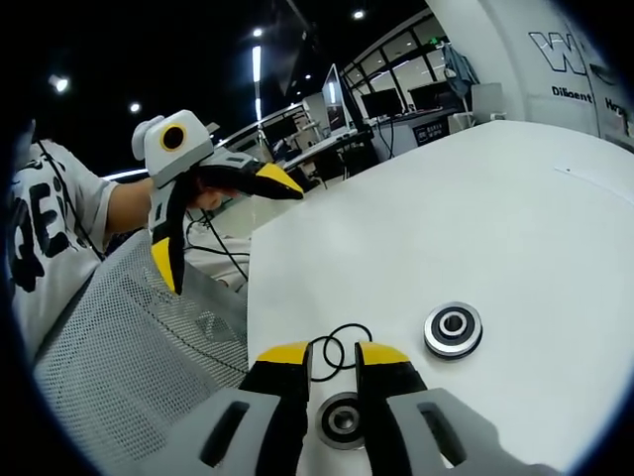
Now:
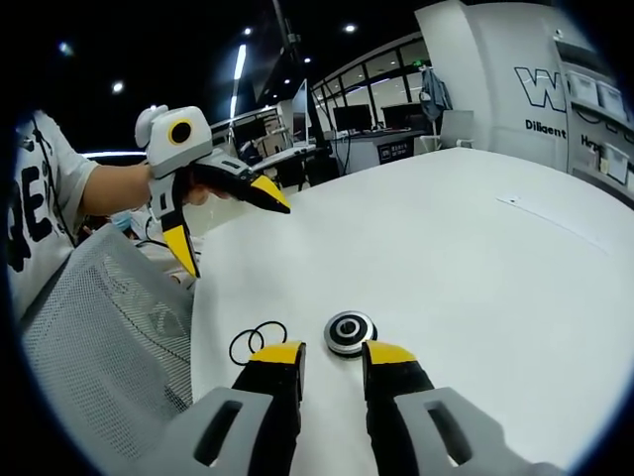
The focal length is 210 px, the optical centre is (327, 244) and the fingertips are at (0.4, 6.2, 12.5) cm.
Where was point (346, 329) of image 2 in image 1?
[450, 325]
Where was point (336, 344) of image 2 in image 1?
[438, 344]
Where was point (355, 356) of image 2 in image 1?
[462, 357]
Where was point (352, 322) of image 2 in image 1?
[457, 316]
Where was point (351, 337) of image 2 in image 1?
[457, 335]
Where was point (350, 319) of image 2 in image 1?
[454, 313]
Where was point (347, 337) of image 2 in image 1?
[453, 335]
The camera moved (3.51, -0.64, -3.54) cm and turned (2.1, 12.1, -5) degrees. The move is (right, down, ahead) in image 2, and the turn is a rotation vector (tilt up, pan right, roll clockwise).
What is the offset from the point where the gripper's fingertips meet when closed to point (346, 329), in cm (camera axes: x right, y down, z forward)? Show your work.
Match in image 1: (450, 325)
Lens distortion: too large to triangulate
Depth by eye ≈ 16.2 cm
Right of the camera ≈ 1.5 cm
Down from the camera ≈ 7.0 cm
From the fingertips = (right, down, depth) - fingertips = (1.5, 7.0, 16.2) - (0.4, 6.2, 12.5) = (1.1, 0.8, 3.7) cm
Between the fingers? no
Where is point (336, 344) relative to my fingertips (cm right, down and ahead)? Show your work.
Match in image 1: (438, 344)
Lens distortion: too large to triangulate
Depth by eye ≈ 15.3 cm
Right of the camera ≈ 0.7 cm
Down from the camera ≈ 7.9 cm
From the fingertips = (right, down, depth) - fingertips = (0.7, 7.9, 15.3) - (0.4, 6.2, 12.5) = (0.3, 1.7, 2.8) cm
Between the fingers? no
